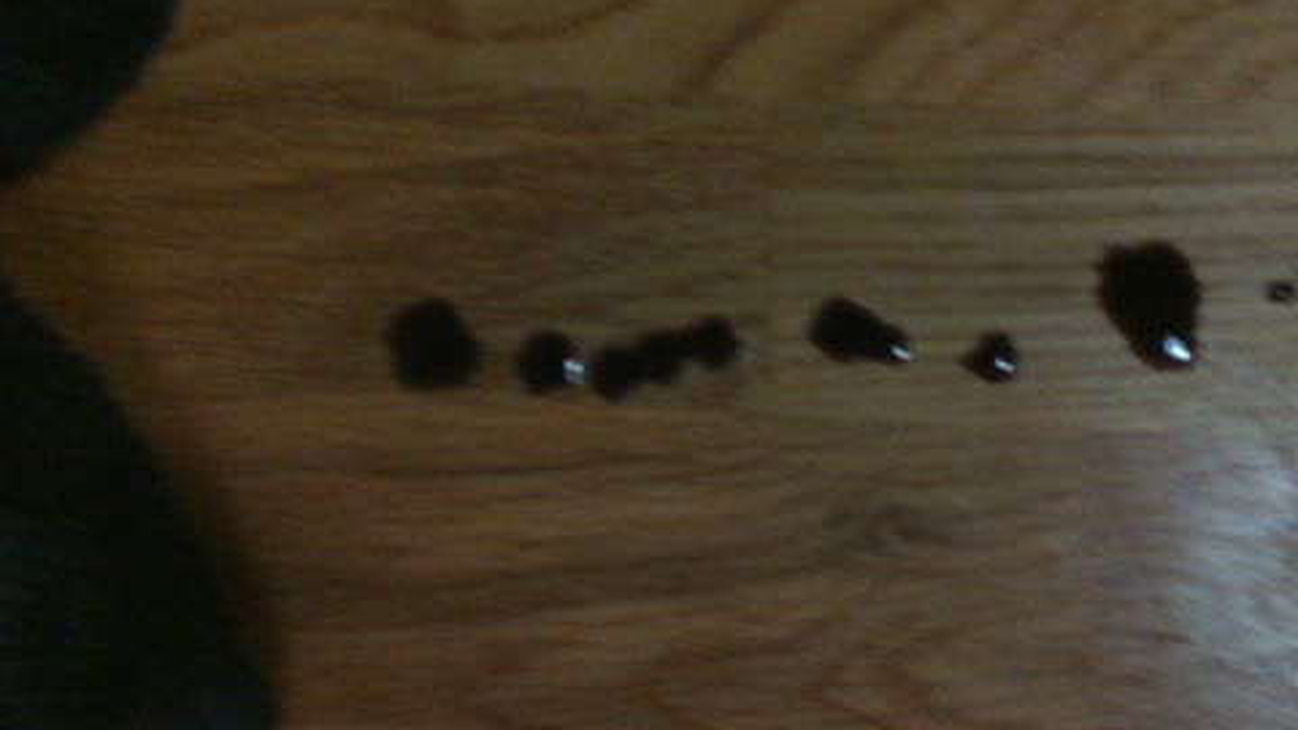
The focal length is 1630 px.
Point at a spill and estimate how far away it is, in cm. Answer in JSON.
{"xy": [1150, 290], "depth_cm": 26.8}
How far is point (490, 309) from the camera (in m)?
0.268
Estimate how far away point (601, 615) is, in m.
0.262
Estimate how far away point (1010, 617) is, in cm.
26.2
